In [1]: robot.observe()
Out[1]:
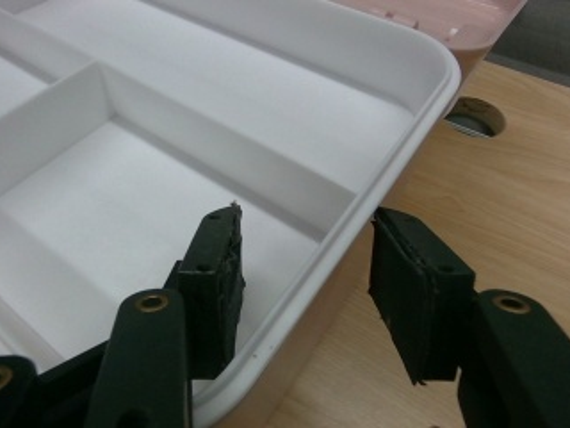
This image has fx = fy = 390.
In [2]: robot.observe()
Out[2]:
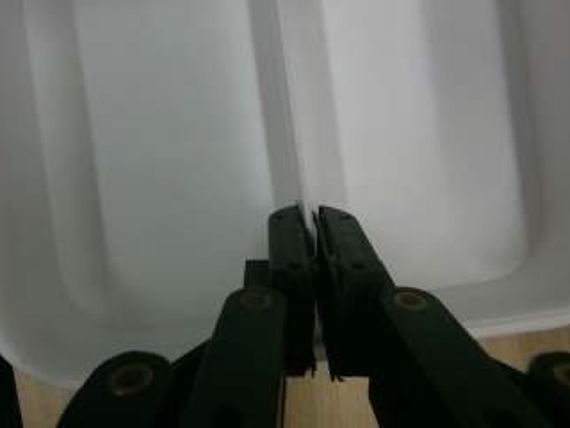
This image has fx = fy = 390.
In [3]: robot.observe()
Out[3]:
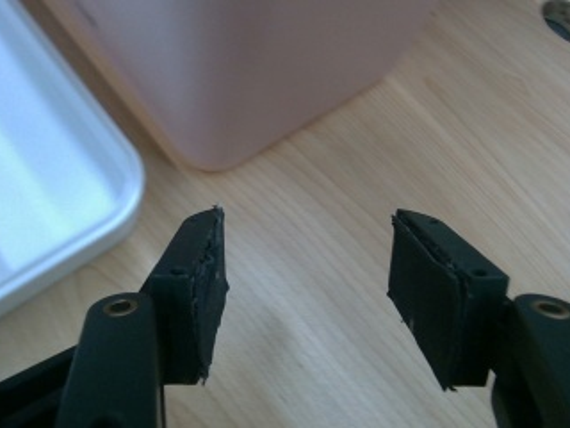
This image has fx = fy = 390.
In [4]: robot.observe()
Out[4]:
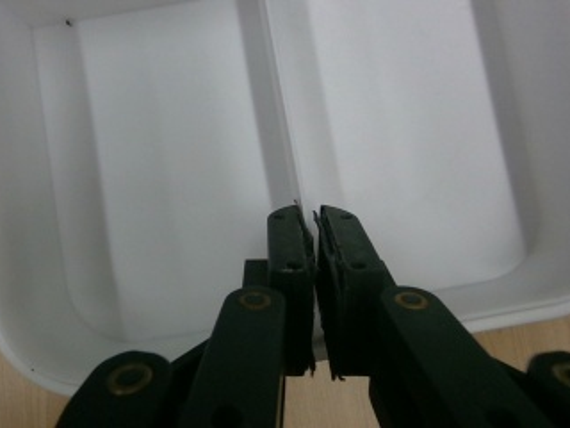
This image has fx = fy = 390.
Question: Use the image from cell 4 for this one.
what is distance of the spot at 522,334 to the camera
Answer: About 262 mm

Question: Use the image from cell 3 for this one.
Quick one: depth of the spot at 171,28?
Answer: About 122 mm

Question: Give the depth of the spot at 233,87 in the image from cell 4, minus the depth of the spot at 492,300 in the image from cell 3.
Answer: 126 mm

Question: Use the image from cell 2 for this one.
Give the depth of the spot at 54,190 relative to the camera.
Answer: About 164 mm

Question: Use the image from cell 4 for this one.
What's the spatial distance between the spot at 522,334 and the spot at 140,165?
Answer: About 264 mm

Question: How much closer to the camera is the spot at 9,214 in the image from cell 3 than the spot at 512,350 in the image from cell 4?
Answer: 99 mm

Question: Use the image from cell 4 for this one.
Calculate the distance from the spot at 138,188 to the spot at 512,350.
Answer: About 256 mm

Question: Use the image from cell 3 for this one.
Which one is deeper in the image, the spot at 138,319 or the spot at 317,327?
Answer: The spot at 317,327

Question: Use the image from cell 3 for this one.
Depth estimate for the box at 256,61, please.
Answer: About 135 mm

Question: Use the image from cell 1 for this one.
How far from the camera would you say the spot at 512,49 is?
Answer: About 1368 mm

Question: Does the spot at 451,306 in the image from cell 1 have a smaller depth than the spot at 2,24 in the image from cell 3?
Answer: Yes

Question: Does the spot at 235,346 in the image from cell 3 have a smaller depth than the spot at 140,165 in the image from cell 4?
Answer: Yes

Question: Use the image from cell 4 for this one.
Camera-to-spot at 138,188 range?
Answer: About 191 mm

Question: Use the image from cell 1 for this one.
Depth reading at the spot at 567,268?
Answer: About 236 mm

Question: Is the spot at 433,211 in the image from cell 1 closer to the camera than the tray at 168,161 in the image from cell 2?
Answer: No

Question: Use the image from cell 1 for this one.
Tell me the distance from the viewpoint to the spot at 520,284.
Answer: About 229 mm

